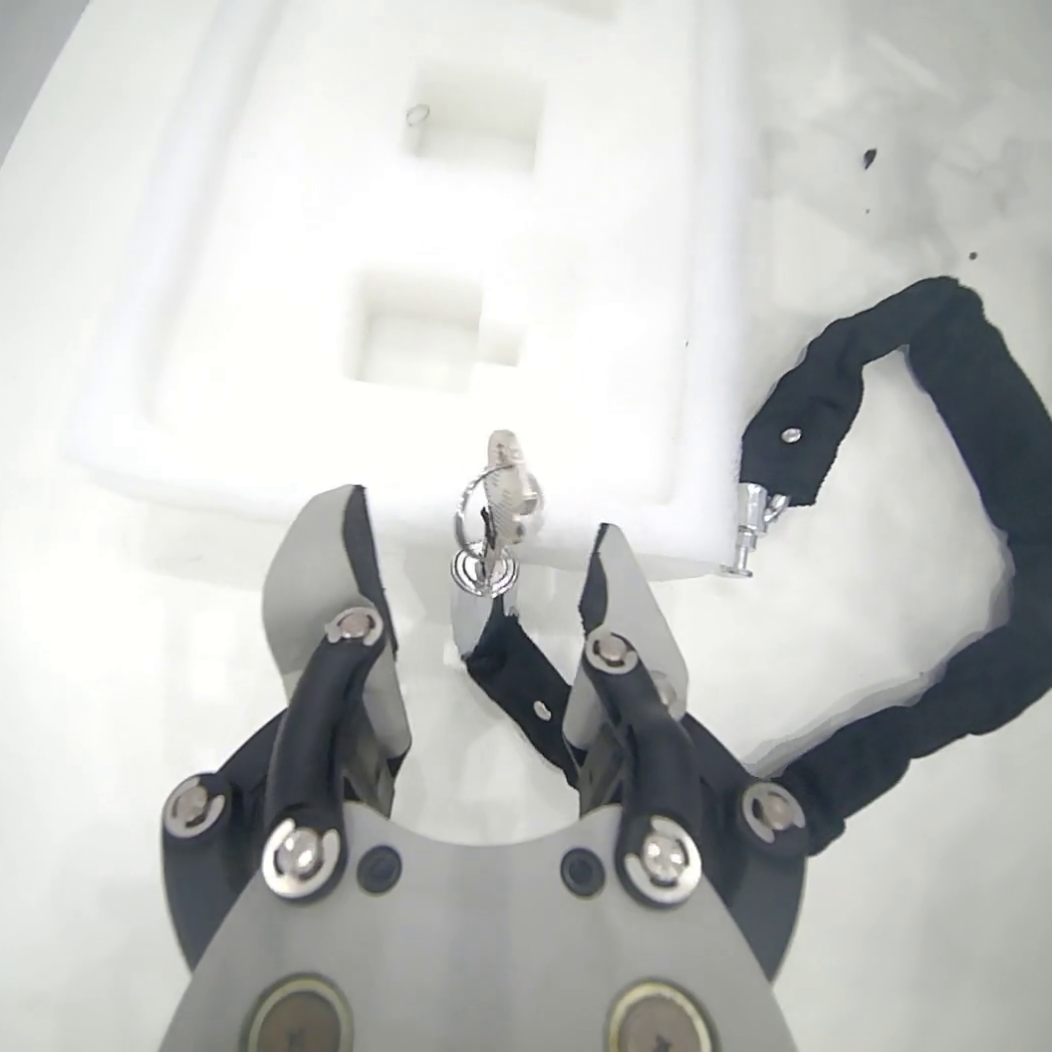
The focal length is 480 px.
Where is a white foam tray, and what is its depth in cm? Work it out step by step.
Pixel: (350, 286)
Endpoints: (131, 248), (740, 289)
Apparent size = sqrt((740 - 131)**2 + (289 - 248)**2) = 610 px
Actual size ~ 20.2 cm
Depth = focal length * actual size / apparent size = 480 * 20.2 / 610 = 15.9 cm
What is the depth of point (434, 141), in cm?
17.4
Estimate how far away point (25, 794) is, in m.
0.15
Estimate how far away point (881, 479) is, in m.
0.20
